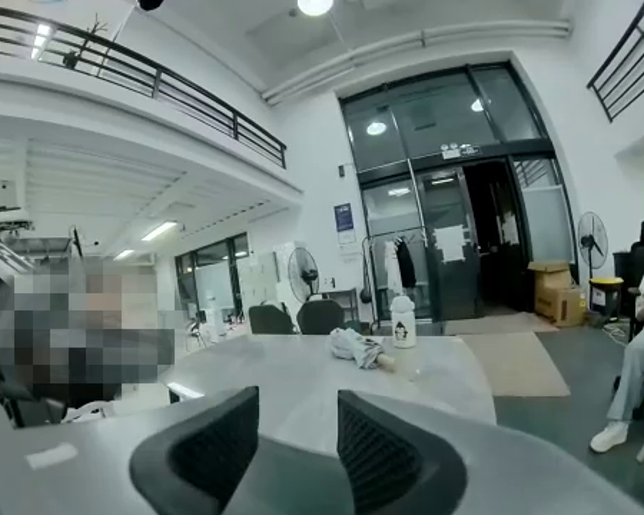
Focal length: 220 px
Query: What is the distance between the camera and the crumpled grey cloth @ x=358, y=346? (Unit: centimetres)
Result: 64.5 cm.
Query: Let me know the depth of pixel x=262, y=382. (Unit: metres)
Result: 0.570 m.
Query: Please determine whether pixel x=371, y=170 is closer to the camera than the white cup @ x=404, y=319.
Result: No.
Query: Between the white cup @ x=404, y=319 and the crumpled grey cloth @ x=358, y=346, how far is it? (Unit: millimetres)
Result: 205 mm.
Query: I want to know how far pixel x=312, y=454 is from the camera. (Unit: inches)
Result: 11.3 in.
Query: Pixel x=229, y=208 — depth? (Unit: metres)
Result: 4.060 m.
